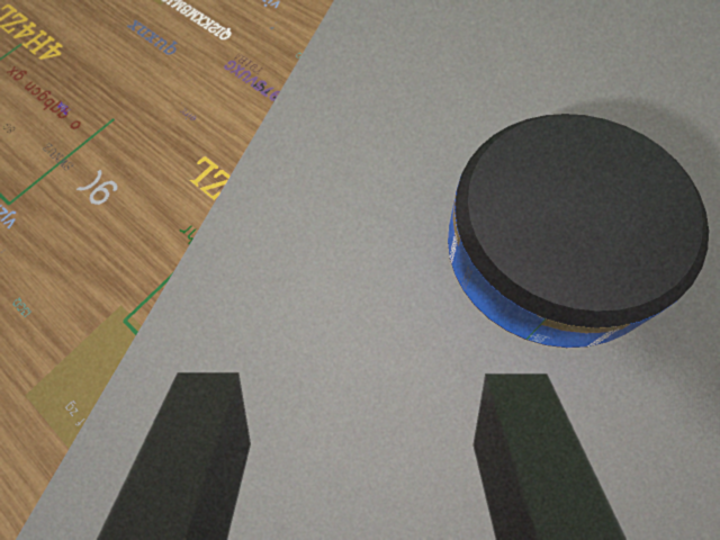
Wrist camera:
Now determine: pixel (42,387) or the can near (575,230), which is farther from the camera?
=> As for pixel (42,387) and the can near (575,230), the farther away is pixel (42,387).
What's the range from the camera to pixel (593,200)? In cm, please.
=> The depth of pixel (593,200) is 16.6 cm.
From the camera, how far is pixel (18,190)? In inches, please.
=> The estimated depth of pixel (18,190) from the camera is 9.0 in.
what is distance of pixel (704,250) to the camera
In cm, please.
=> Pixel (704,250) is at a depth of 15.9 cm.
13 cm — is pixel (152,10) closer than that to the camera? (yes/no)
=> no
